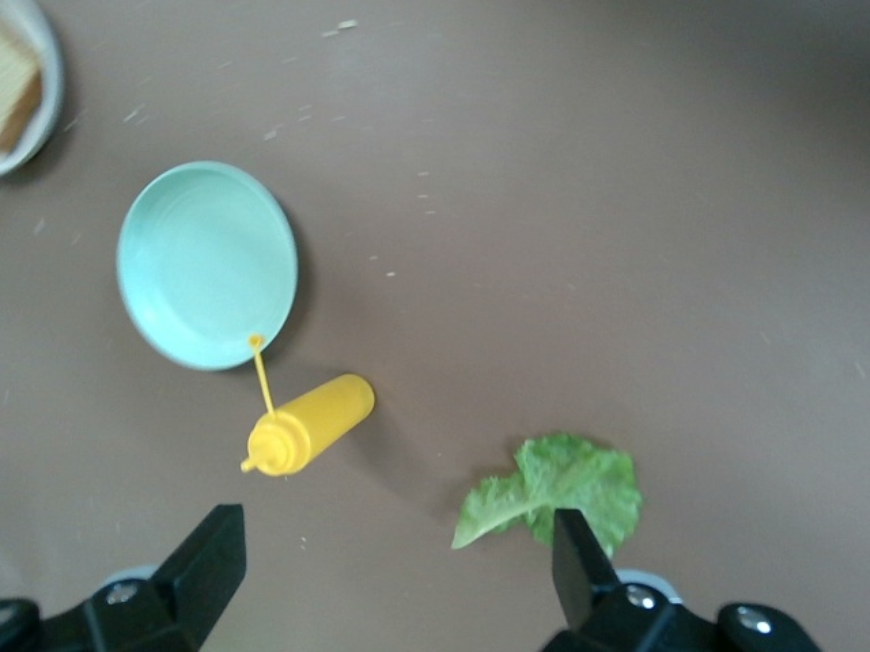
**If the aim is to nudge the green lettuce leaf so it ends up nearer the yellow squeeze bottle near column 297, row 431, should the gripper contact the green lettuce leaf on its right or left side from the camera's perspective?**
right

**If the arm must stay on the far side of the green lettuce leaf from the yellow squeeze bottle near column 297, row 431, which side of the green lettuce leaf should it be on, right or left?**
right

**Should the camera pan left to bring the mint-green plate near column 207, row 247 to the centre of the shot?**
yes

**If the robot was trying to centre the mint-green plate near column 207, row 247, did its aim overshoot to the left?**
no

